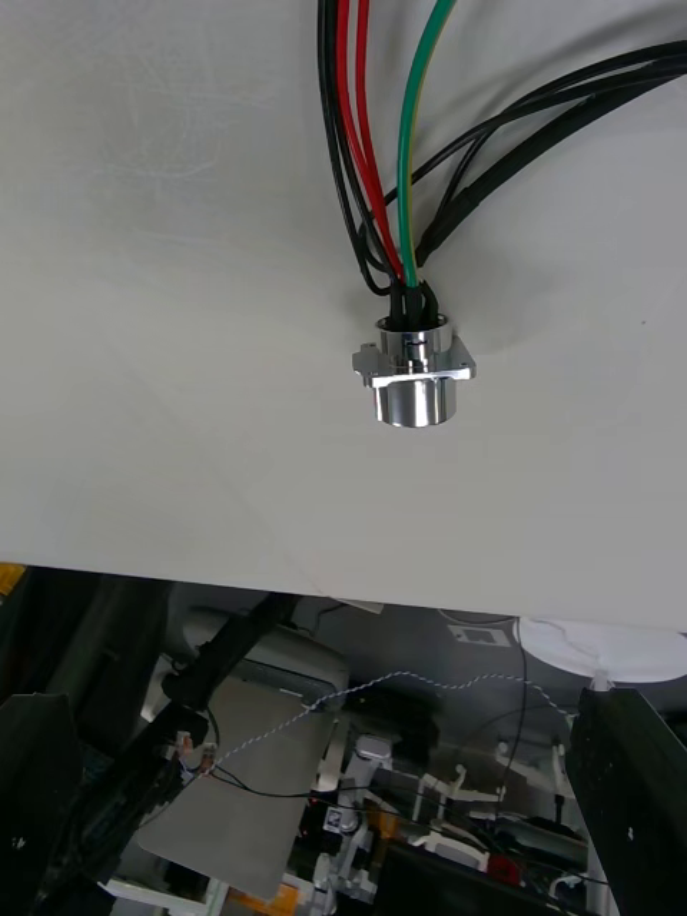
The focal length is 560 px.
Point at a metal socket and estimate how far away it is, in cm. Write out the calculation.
Position in the image: (414, 379)
Edge pixels: (397, 331), (441, 423)
Size in the image = √((441 − 397)² + (423 − 331)²) = 102 px
Physical size ≈ 3.1 cm
Distance = focal length × physical size ÷ size in the image = 560 × 3.1 ÷ 102 = 17.0 cm
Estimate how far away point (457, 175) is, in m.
0.138
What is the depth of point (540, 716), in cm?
201.7
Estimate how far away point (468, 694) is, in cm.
206.1
